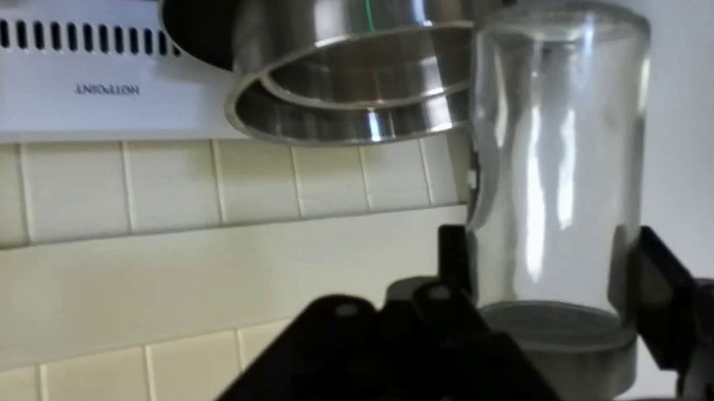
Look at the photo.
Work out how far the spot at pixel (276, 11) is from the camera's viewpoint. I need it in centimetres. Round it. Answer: 33 centimetres
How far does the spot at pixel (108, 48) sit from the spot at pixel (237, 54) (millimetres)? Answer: 206 millimetres
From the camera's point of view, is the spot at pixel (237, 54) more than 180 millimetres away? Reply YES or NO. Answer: YES
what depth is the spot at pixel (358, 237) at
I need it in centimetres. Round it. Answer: 68 centimetres
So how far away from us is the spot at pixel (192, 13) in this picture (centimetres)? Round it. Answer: 42 centimetres
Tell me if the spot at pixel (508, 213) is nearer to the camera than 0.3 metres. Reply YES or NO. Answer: YES
